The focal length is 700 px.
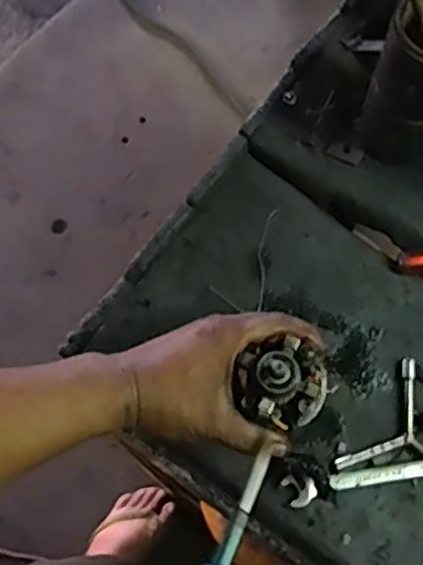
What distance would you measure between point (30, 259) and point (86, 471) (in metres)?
0.49

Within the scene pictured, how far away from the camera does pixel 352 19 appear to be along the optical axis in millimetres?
739

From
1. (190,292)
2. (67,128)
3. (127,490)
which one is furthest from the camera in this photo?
(67,128)

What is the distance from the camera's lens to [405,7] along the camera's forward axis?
0.55 meters

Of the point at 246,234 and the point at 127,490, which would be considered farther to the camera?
the point at 127,490

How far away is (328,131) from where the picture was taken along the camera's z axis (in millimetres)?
695

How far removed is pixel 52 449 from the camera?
1.551 feet

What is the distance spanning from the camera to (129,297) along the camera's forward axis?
2.177 ft

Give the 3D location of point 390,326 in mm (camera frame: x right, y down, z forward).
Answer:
(167, 41, 647)

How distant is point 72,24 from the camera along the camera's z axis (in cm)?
177.9

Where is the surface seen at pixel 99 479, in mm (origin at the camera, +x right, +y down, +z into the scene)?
(-230, 408, 1466)

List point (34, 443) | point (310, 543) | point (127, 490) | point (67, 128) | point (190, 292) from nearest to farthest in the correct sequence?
point (34, 443)
point (310, 543)
point (190, 292)
point (127, 490)
point (67, 128)

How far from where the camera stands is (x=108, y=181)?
5.491 ft

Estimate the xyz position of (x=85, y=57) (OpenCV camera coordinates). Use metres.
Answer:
(-0.318, -0.568, 1.757)

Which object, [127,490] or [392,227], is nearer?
[392,227]

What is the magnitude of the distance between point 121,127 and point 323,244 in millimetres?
1138

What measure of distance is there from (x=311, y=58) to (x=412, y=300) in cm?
28.3

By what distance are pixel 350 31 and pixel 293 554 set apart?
0.53 meters

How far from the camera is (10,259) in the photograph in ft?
5.29

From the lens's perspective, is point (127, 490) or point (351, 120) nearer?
point (351, 120)

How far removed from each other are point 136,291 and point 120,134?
1116 mm

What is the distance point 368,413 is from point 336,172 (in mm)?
238

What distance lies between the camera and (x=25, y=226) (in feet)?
5.35
